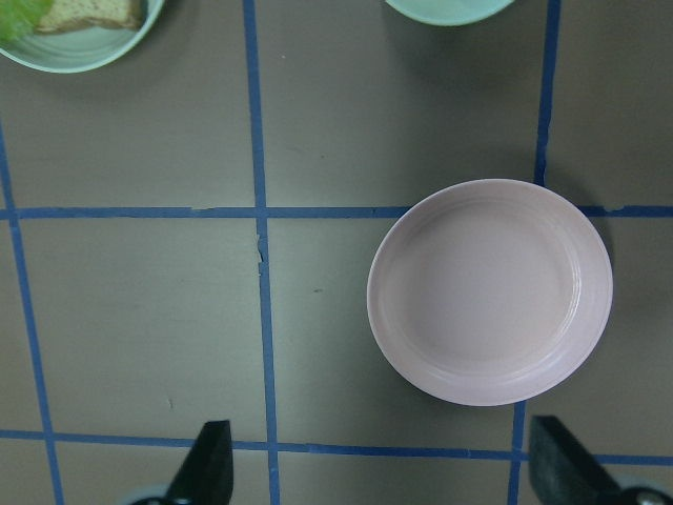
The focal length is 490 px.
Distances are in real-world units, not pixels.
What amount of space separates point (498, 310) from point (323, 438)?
0.213 m

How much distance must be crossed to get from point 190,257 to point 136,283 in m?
0.062

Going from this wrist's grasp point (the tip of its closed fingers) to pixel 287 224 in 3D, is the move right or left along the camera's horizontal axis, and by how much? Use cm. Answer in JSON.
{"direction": "left", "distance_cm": 5.9}

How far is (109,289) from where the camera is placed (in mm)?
469

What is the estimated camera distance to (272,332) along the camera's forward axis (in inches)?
18.34

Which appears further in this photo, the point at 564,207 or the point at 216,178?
the point at 216,178

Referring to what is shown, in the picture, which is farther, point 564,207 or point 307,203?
point 307,203

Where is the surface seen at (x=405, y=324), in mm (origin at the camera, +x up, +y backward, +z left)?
(-63, -440, -60)

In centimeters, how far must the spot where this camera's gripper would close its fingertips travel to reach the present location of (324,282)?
29.3

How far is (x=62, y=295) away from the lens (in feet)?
1.559

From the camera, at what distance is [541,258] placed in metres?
0.421

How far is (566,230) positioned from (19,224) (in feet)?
1.626

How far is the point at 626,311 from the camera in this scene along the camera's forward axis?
1.419ft

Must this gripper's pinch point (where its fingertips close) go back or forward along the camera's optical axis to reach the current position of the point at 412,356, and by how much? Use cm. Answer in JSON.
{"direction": "forward", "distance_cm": 28.2}

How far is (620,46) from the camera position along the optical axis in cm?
38.5

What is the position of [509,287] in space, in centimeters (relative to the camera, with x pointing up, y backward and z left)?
(-2.9, -43.1, -15.0)

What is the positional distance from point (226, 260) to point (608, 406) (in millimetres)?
381

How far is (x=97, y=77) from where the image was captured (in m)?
0.426

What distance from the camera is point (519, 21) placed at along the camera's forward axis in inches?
15.26

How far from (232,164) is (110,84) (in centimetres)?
12.6

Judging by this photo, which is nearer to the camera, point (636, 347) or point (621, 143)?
point (621, 143)

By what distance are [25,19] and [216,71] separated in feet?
0.502

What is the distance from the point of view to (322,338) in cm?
46.3

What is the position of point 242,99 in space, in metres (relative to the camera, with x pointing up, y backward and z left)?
(0.133, -0.420, 0.083)

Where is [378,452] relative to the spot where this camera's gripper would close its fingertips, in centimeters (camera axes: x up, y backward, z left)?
(-14.0, -32.5, -2.6)
